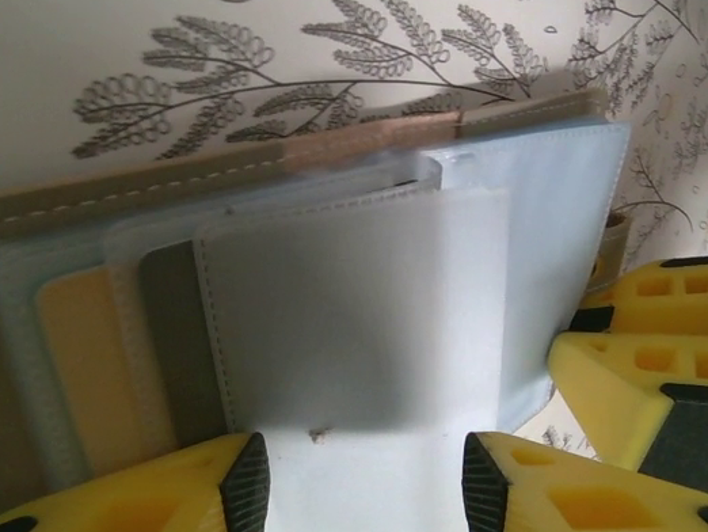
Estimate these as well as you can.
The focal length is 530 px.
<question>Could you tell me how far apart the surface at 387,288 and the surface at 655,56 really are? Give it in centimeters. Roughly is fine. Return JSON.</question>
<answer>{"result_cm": 13}</answer>
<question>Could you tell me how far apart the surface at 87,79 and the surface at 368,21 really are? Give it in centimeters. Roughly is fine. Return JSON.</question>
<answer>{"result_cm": 5}</answer>
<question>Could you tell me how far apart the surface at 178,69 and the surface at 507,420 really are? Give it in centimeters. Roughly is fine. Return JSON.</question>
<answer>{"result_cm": 13}</answer>
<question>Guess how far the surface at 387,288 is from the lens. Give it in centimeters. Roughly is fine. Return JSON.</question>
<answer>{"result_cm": 10}</answer>
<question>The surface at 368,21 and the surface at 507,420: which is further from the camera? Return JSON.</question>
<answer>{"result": "surface at 507,420"}</answer>
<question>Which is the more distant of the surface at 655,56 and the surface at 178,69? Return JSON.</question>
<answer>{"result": "surface at 655,56"}</answer>
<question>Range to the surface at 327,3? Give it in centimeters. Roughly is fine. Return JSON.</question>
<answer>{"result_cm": 9}</answer>
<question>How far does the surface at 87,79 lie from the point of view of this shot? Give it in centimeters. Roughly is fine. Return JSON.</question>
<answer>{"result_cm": 7}</answer>
